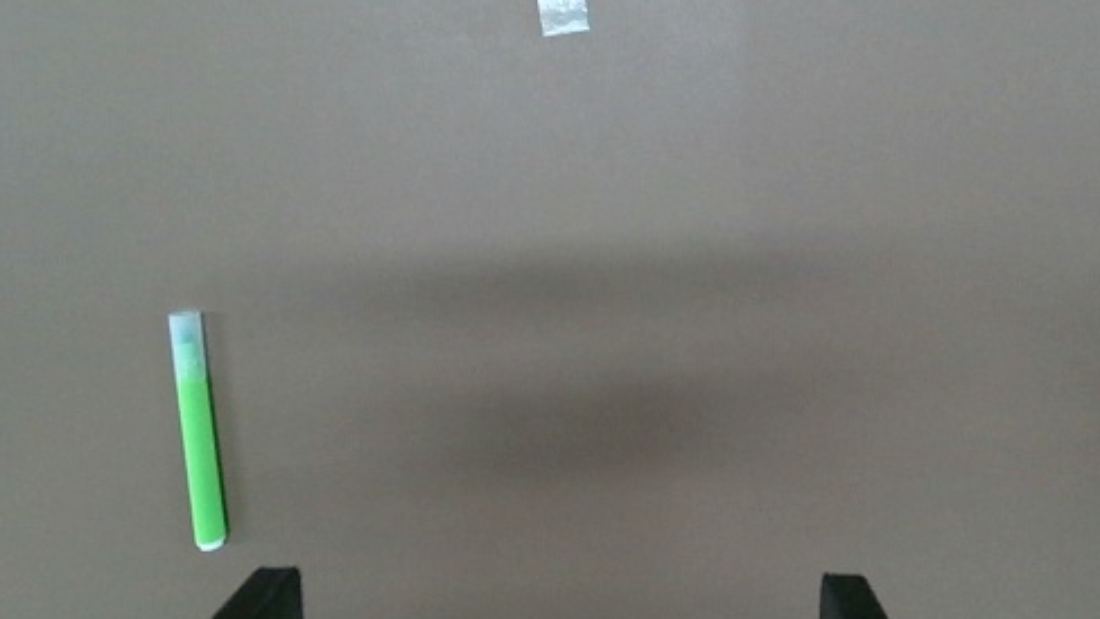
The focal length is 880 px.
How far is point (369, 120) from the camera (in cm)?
44.5
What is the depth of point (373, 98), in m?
0.44
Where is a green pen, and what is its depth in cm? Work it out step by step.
Location: (188, 330)
Opposite edges: (184, 310), (212, 550)
Apparent size = √((212 - 184)² + (550 - 310)²) = 242 px
Actual size ≈ 13.3 cm
Depth = focal length × actual size / apparent size = 880 × 13.3 / 242 = 48.4 cm
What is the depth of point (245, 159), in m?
0.45
